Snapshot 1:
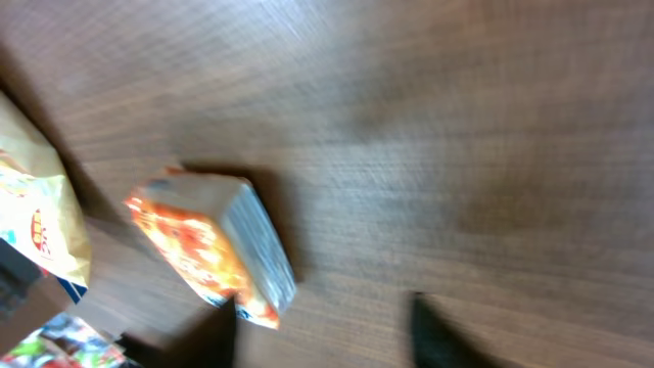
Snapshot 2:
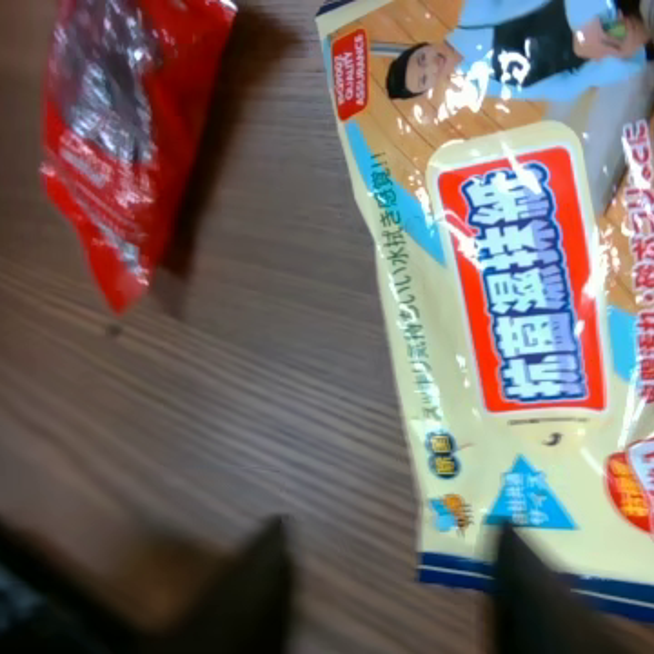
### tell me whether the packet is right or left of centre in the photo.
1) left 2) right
2) right

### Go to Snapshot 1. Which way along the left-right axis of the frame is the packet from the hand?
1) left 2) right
1) left

